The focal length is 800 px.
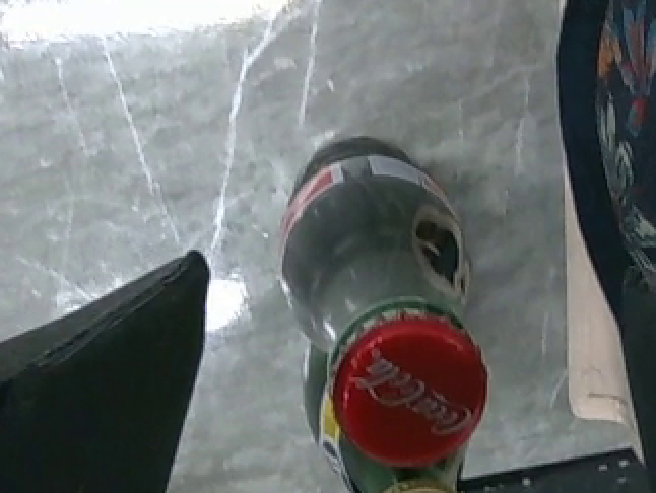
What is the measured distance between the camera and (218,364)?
394mm

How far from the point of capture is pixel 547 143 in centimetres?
37.2

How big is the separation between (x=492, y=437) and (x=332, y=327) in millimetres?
261

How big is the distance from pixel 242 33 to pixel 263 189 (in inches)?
2.84

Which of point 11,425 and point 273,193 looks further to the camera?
point 273,193

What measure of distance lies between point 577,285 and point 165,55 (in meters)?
0.223

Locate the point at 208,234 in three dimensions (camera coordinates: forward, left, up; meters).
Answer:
(0.382, 0.054, 0.006)

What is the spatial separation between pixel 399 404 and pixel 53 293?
285 millimetres

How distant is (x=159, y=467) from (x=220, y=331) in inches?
10.15

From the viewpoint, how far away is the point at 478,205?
378mm

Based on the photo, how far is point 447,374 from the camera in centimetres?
13.6

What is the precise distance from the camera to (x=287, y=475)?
40.5cm

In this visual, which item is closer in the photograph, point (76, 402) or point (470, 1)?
point (76, 402)

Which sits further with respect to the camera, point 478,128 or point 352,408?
point 478,128

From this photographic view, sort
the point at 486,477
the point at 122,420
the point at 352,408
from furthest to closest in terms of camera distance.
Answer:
the point at 486,477 → the point at 352,408 → the point at 122,420

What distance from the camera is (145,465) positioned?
0.128 meters

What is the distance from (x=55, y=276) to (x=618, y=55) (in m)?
0.268

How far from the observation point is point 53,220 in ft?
1.251

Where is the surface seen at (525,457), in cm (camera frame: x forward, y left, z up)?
(40.3, -10.1, -10.8)

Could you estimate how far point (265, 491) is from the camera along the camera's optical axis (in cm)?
40.7

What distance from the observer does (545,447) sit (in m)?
0.402

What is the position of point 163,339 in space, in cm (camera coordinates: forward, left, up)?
(13.3, 2.6, -1.5)

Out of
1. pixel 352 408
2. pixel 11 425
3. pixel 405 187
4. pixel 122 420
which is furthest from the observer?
pixel 405 187
